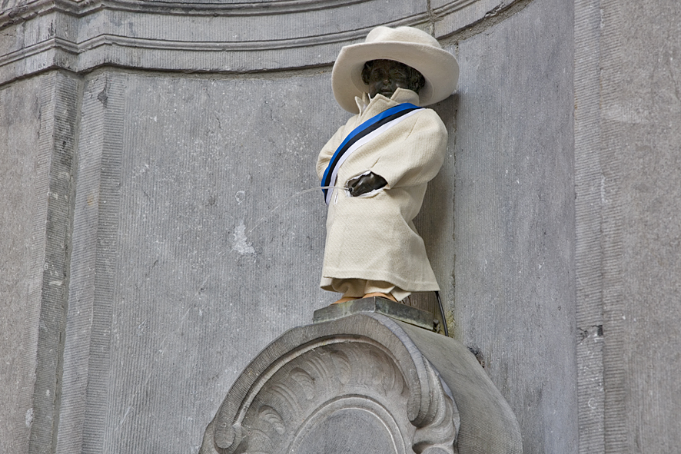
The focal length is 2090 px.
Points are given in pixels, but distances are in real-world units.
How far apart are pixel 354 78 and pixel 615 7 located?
2089mm

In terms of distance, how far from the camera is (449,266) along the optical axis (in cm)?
841

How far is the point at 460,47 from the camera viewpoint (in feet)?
29.2

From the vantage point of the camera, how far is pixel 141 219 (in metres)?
9.28

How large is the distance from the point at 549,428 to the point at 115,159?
2917 millimetres

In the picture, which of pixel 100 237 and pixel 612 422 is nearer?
pixel 612 422

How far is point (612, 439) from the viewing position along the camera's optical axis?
5.91 m

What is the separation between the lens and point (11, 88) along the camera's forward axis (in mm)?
9844

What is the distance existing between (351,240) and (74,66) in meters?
2.56

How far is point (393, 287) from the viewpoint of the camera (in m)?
7.55

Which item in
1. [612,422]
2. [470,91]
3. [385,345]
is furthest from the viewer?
[470,91]

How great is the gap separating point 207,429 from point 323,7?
2.63m

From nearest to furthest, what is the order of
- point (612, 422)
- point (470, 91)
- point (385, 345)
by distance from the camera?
point (612, 422)
point (385, 345)
point (470, 91)

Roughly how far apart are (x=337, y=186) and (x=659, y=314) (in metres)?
2.37

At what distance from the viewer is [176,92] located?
9695 mm

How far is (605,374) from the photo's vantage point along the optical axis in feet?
19.9

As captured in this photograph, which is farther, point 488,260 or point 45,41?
point 45,41

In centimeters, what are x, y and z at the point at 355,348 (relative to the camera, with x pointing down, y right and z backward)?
(42, 5, -727)

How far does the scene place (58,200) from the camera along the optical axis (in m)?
9.27

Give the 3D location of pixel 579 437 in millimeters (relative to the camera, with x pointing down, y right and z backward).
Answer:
(628, 711, -6223)

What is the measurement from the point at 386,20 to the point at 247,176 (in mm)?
942

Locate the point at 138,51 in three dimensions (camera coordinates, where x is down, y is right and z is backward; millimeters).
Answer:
(-813, -932, -9648)

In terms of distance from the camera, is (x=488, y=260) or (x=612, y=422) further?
(x=488, y=260)
